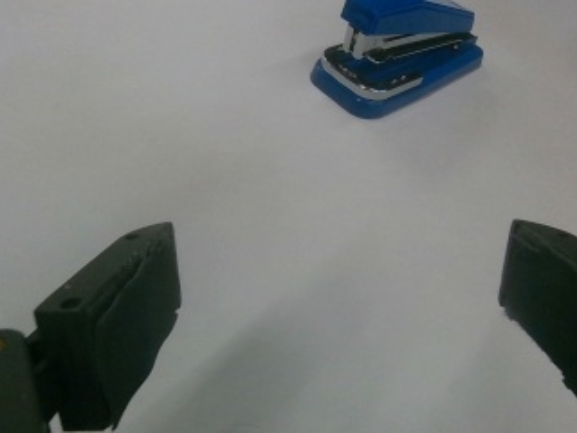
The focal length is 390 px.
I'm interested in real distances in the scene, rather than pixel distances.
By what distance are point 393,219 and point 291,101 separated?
0.318 ft

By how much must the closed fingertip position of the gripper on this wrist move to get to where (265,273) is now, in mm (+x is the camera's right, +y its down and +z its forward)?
(-23, 16, 44)

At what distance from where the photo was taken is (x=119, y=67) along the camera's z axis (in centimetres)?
23.2

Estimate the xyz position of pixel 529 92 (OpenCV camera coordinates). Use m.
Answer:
(0.172, -0.088, 0.271)

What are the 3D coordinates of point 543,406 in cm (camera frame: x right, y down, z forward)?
(9.0, 6.7, 13.5)

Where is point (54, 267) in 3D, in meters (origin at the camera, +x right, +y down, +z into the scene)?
(-0.087, 0.019, 0.147)

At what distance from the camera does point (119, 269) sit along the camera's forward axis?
7.4cm

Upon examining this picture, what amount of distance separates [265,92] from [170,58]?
66mm

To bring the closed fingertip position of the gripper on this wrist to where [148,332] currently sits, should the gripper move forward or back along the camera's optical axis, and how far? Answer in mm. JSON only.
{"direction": "back", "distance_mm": 32}

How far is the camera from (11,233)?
0.154m

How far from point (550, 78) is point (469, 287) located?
0.733 ft

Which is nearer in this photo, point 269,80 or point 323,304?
point 323,304

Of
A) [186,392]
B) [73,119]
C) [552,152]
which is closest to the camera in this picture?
[186,392]

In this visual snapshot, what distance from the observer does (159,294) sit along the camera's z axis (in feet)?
0.277

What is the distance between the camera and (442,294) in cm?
15.9

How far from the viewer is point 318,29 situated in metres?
0.292

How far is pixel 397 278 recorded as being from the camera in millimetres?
161

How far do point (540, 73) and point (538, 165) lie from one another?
0.119 m

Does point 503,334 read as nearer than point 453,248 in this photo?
Yes

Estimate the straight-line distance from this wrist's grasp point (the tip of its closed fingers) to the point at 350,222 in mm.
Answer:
67

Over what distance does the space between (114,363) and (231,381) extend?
0.225ft

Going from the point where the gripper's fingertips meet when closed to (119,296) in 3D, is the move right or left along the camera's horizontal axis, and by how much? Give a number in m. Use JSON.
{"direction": "left", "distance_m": 0.044}

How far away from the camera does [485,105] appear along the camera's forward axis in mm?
254

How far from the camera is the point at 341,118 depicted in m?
0.226

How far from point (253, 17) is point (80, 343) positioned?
285mm

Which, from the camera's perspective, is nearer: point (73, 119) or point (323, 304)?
point (323, 304)

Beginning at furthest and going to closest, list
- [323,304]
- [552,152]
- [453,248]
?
[552,152]
[453,248]
[323,304]
